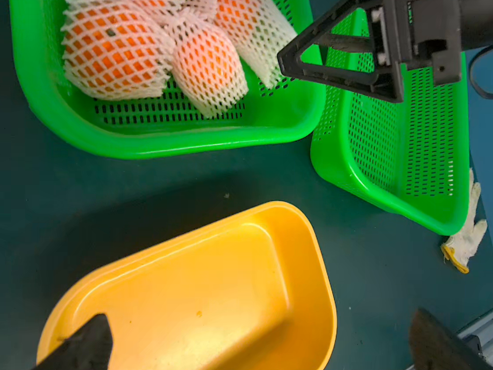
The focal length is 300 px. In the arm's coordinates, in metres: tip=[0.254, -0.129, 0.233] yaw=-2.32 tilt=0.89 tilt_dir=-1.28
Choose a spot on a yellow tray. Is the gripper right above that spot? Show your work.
Yellow tray: pixel (220, 310)
Going straight down, the gripper lands at: (145, 262)
Offset right in the image ~ 0.087 m
Offset up in the image ~ -0.051 m
Image right, in the arm's axes = (cos(yaw), sin(yaw)) = (cos(-2.32), sin(-2.32)) = (-0.681, -0.732)
Image up, in the arm's axes = (-sin(yaw), cos(yaw)) = (0.732, -0.681)
Move = offset right * image right + offset up * image up = 0.087 * (-0.681, -0.732) + (-0.051) * (0.732, -0.681) = (-0.097, -0.029) m
Goal = tip + move = (0.254, -0.129) + (-0.097, -0.029) = (0.157, -0.158) m
Length of the move = sqrt((-0.097)**2 + (-0.029)**2) = 0.101 m
Lined up (within 0.02 m)? 0.101 >= 0.02, so no
